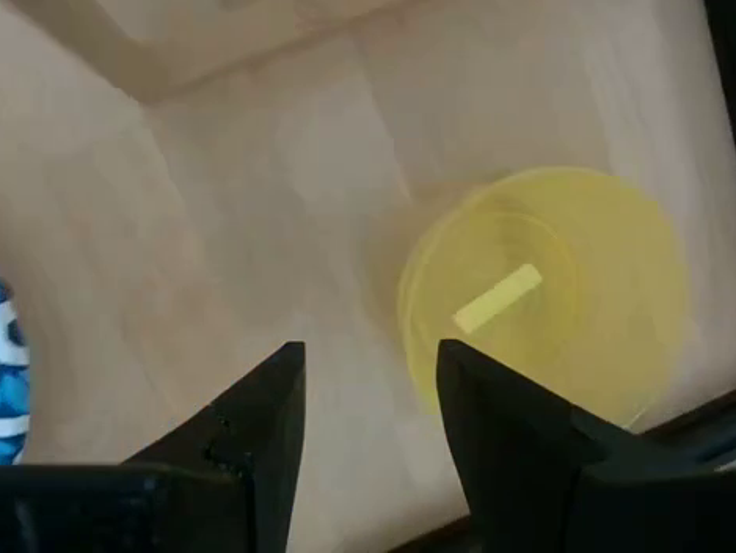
Question: Where is the yellow bowl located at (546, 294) left-right relative to the gripper fingers, and how far?
[a] left: 9.2 centimeters [b] right: 9.2 centimeters
Answer: b

Question: What forward distance along the gripper's pointing direction separates the fingertips from the yellow bowl?
[a] 6.7 centimeters [b] 20.5 centimeters [c] 11.7 centimeters [d] 35.8 centimeters
Answer: c

